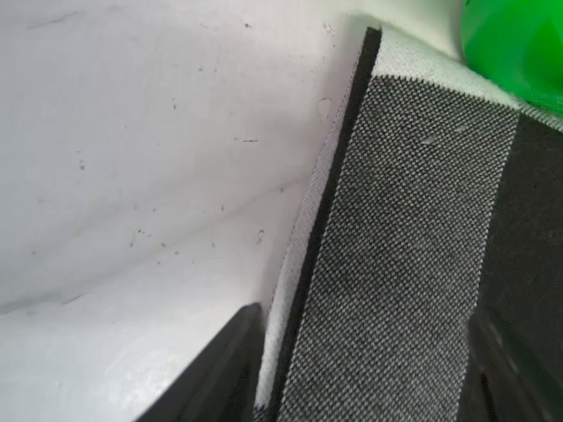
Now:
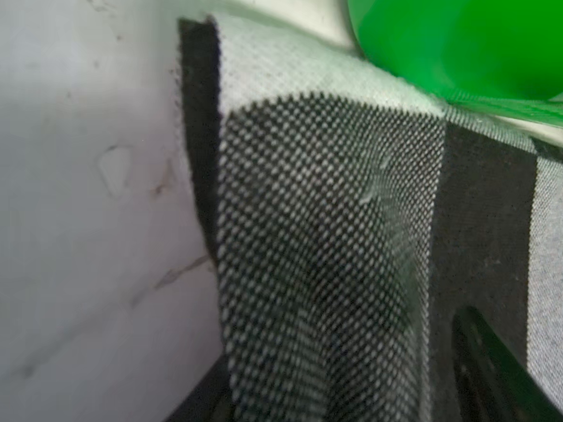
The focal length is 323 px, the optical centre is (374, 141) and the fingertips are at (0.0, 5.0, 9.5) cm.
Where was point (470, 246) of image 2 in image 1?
[536, 215]
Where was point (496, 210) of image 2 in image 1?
out of view
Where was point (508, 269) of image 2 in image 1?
out of view
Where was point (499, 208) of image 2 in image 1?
out of view
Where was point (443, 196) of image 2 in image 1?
[511, 166]
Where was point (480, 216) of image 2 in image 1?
[549, 195]
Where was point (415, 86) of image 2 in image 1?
[499, 85]
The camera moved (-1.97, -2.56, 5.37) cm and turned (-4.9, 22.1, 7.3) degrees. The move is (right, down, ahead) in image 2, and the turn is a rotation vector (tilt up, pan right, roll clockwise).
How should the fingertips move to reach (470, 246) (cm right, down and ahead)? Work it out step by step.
Same point in image 1: (536, 215)
Lens distortion: small
With the camera's turn undone = (536, 215) rotated by (4.9, -22.1, -7.3) degrees = (404, 169)
Parallax in y = 169 - 246 = -77 px
Pixels from centre = 169 - 141 = 28 px
Depth = (focal length * move down - pixels from centre * move ahead) / parallax = (323 * (-2.56) - 28 * 5.37) / (-77) = (-826.88 - 150.36) / (-77) = -977.24 / (-77) = 12.7 cm
Right of the camera: about 3.8 cm
Down from the camera: about 3.9 cm
Offset = (right, down, depth) - fingertips = (3.8, 3.9, 12.7) - (0.0, 5.0, 9.5) = (3.8, -1.1, 3.2) cm
Between the fingers? no
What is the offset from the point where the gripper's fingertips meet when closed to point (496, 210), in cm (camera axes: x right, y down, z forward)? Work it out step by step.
Same point in image 1: out of view, so can't triangulate
Depth: about 14.2 cm
Right of the camera = (x - centre x) * depth / focal length = (496 - 374) * 14.2 / 323 = 5.4 cm
Down from the camera = (y - centre y) * depth / focal length = (210 - 141) * 14.2 / 323 = 3.0 cm
Offset = (right, down, depth) - fingertips = (5.4, 3.0, 14.2) - (0.0, 5.0, 9.5) = (5.4, -2.0, 4.7) cm
Between the fingers? no
